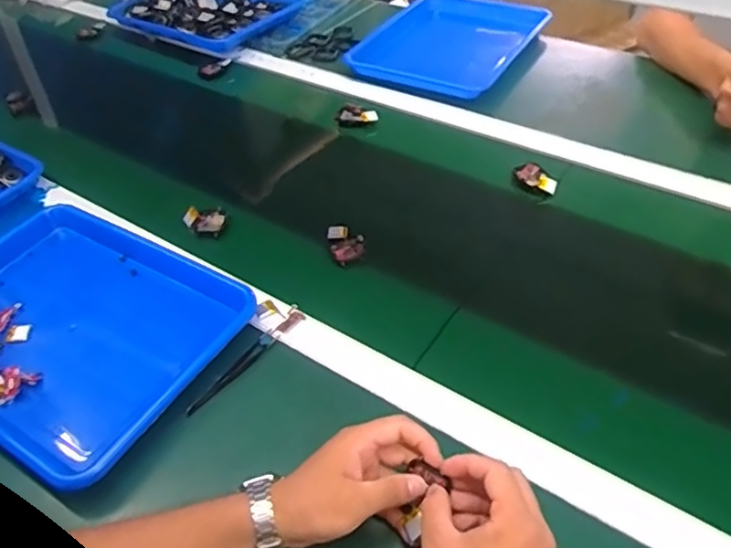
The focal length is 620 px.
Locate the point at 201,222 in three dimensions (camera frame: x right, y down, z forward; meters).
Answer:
(-0.196, -0.062, 0.730)

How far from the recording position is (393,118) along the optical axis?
889 mm

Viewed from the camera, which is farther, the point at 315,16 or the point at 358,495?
the point at 315,16

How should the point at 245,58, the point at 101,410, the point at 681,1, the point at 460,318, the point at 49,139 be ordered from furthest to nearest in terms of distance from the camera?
the point at 49,139 > the point at 245,58 > the point at 460,318 > the point at 101,410 > the point at 681,1

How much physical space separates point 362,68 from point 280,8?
251 millimetres

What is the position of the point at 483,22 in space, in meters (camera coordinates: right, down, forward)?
(0.210, -0.448, 1.112)

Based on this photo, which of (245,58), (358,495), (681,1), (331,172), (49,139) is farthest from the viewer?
(331,172)

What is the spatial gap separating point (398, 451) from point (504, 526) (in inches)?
4.18

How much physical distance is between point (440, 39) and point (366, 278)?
588mm

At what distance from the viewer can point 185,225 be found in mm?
737

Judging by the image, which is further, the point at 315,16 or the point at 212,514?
the point at 315,16

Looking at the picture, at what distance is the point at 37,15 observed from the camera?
1.292m

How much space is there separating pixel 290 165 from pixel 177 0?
0.382m

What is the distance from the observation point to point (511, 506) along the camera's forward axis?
1.284 feet

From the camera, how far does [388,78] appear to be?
0.961m

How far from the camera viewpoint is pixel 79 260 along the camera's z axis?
70.2 centimetres

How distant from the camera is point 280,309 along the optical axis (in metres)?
0.639

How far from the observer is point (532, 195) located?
0.772 meters

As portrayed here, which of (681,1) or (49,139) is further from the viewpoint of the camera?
(49,139)

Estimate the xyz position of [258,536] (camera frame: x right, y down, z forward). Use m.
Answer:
(-0.075, 0.184, 0.430)

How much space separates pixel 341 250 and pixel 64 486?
0.357 m

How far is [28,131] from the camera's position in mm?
1149

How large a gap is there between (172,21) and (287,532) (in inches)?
37.65
